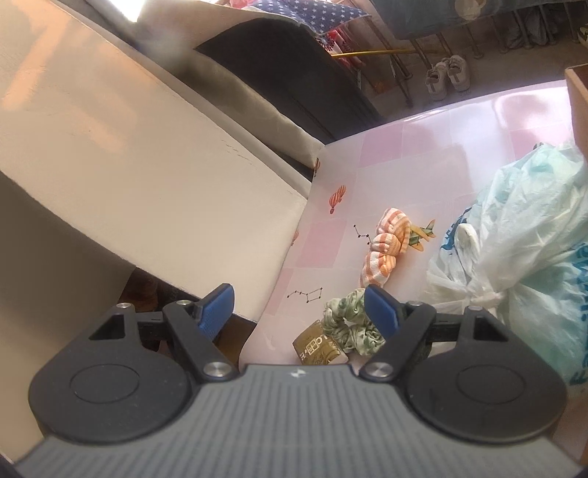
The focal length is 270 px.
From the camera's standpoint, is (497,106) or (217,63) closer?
(497,106)

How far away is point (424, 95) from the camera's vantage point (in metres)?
1.123

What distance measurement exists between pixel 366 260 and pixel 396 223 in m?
0.064

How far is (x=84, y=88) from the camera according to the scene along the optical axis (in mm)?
305

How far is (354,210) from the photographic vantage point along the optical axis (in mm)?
493

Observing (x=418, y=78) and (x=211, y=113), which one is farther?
(x=418, y=78)

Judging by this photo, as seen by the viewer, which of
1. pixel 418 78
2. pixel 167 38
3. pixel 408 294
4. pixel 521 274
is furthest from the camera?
pixel 418 78

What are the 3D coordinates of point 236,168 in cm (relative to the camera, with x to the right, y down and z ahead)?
(-11.9, -10.7, 50.0)

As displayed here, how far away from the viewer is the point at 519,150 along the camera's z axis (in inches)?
11.29

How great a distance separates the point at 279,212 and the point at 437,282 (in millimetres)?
373

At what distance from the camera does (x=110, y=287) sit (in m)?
0.686

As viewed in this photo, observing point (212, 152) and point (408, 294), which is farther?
point (212, 152)

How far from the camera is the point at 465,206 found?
1.073ft

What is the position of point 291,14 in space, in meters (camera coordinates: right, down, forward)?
(-0.020, -0.544, 0.556)

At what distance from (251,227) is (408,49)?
1.300m

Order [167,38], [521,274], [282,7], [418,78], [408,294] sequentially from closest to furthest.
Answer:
1. [521,274]
2. [408,294]
3. [167,38]
4. [282,7]
5. [418,78]

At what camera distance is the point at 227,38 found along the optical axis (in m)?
0.513

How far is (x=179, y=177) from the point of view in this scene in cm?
42.8

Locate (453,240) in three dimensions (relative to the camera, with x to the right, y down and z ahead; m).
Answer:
(0.176, 0.018, 0.280)

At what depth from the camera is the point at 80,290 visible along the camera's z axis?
61.7 cm

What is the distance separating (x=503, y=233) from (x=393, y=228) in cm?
17.8

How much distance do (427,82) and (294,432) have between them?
4.444 ft

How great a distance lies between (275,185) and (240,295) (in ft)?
0.756
